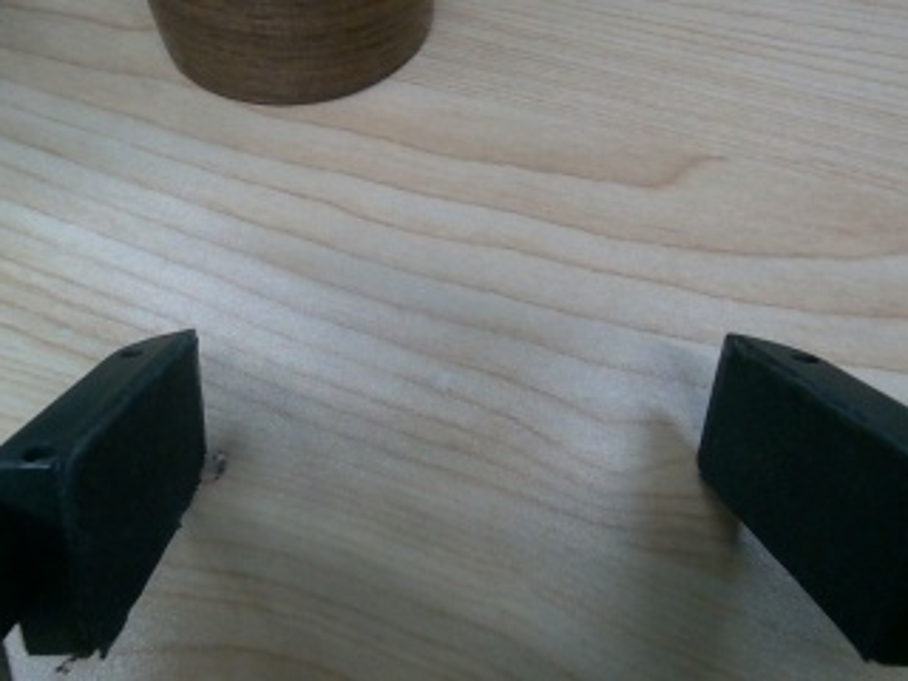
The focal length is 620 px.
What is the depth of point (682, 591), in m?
0.09
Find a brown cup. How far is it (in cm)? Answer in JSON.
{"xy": [288, 43], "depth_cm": 12.5}
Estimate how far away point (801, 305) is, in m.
0.11
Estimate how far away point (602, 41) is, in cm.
14.8
